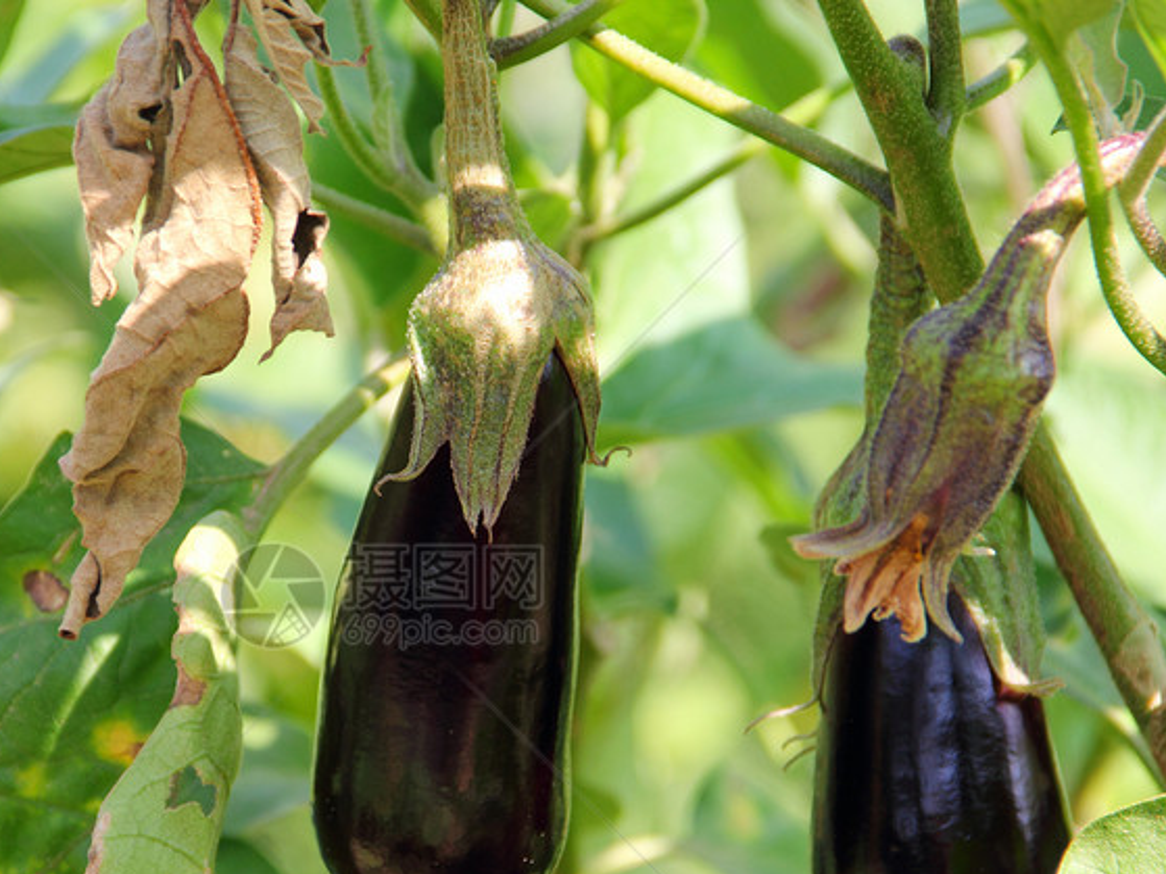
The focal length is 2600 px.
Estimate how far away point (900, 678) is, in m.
0.56
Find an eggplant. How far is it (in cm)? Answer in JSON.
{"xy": [451, 685], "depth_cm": 54.9}
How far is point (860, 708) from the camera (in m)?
0.57
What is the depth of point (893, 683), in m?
0.56
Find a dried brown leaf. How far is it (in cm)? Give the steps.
Pixel: (161, 332)
Opposite edges: (74, 633), (180, 1)
Span in the image = sqrt((180 - 74)**2 + (633 - 1)**2) = 641 px
True span ~ 12.5 cm
Depth = focal length * true span / span in the image = 2600 * 12.5 / 641 = 50.7 cm
